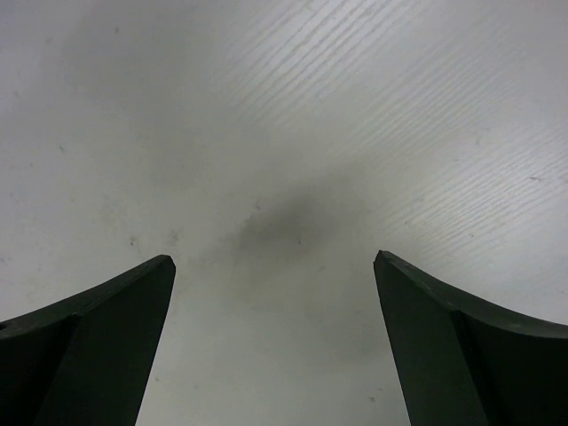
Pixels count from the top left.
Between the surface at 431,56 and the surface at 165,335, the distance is 26.1 cm.
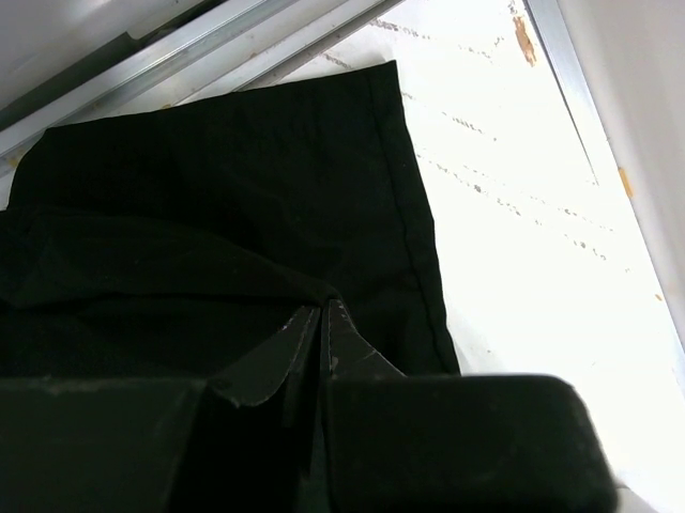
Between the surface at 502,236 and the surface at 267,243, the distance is 15.7 cm.
